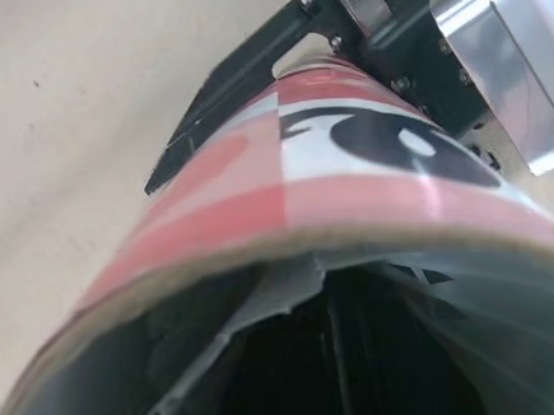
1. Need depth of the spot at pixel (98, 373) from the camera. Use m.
~0.055 meters.
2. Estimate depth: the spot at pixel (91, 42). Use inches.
~6.4 inches.
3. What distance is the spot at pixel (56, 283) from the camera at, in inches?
~6.6 inches.
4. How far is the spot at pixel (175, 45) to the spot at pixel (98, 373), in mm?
~138 millimeters.
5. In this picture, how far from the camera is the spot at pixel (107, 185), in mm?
~169 millimeters.
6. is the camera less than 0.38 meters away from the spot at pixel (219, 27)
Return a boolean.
True
